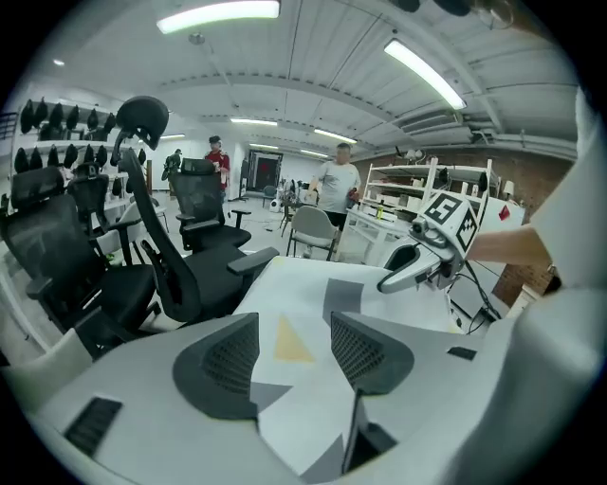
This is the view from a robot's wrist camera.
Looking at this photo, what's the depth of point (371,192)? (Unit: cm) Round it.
371 cm
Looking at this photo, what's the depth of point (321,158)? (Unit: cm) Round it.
491 cm
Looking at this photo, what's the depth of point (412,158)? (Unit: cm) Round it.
231 cm
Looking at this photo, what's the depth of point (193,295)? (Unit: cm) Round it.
44 cm
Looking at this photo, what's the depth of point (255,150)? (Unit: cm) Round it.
478 cm
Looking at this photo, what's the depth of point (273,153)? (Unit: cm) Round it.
484 cm
